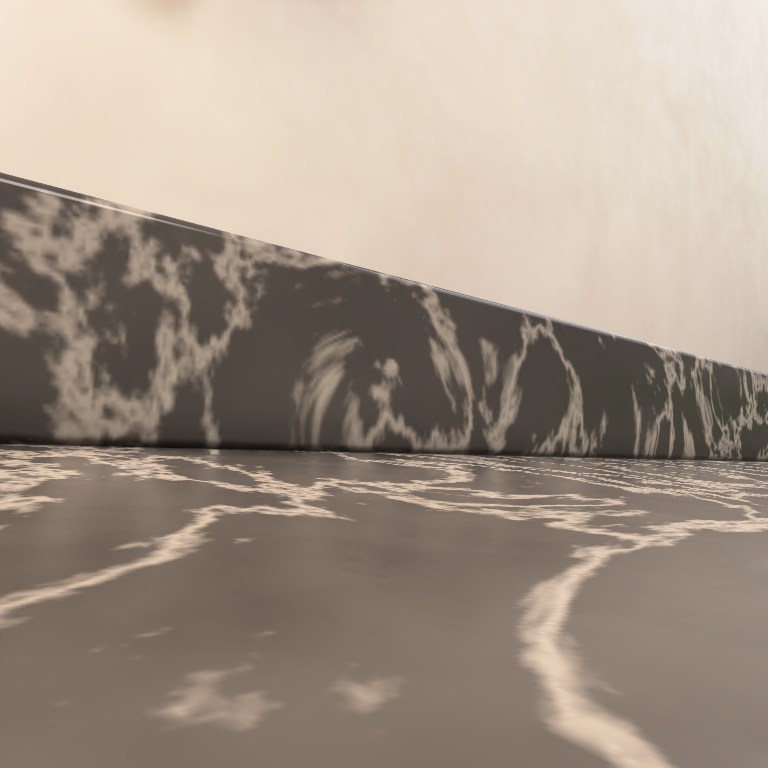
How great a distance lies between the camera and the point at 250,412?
0.59 metres

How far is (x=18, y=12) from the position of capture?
70.2cm

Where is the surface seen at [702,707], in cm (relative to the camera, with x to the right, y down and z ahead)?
(5.0, 5.1, 9.9)

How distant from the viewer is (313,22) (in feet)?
3.13

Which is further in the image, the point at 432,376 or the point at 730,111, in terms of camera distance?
the point at 730,111

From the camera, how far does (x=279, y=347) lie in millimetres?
610

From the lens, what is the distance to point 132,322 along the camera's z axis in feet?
1.71

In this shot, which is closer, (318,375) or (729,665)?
(729,665)

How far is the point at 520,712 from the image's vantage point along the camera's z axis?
9.3 centimetres

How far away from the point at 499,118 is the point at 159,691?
4.252ft

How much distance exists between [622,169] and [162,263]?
51.83 inches

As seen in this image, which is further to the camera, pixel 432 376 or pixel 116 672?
pixel 432 376

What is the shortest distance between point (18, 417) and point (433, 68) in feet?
3.08

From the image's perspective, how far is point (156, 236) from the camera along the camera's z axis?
53.3 cm

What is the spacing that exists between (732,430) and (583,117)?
75.0 centimetres

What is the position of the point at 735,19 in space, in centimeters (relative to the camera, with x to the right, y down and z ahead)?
(107.8, -111.7, 194.5)

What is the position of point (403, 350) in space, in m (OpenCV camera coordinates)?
(0.022, -0.038, 0.713)

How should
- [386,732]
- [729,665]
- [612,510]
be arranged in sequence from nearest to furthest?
[386,732]
[729,665]
[612,510]

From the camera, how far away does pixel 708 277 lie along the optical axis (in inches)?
72.39

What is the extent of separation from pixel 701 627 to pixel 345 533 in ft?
0.38

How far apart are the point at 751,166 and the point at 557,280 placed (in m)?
1.16

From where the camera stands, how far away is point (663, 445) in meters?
1.11

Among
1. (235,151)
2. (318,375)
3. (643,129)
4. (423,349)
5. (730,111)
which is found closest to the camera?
(318,375)
